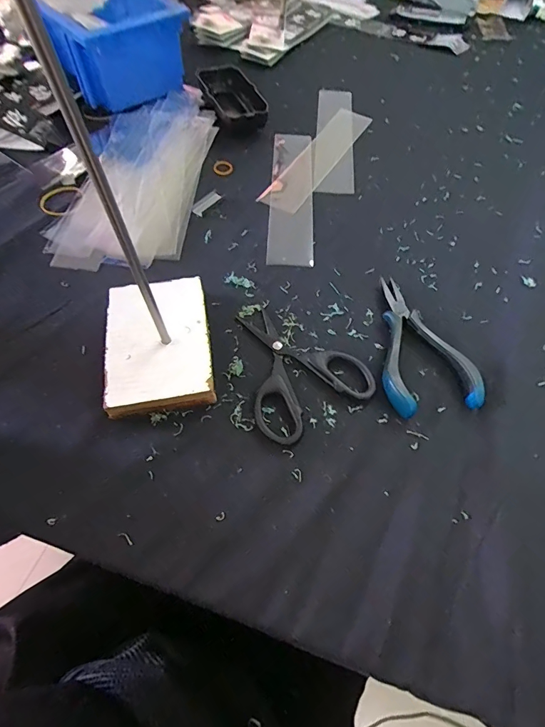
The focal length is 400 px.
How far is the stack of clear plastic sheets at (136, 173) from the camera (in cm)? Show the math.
Opposite edges: (191, 92), (51, 265)
Real size across the view ≈ 22.0 cm
Size in pixels = √((191 - 51)² + (265 - 92)²) = 223 px
Depth = focal length × real size / size in pixels = 400 × 22.0 / 223 = 39.5 cm
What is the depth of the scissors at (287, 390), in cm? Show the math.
Opposite edges: (236, 316), (374, 393)
Real size across the view ≈ 11.3 cm
Size in pixels = √((374 - 236)² + (393 - 316)²) = 158 px
Depth = focal length × real size / size in pixels = 400 × 11.3 / 158 = 28.6 cm
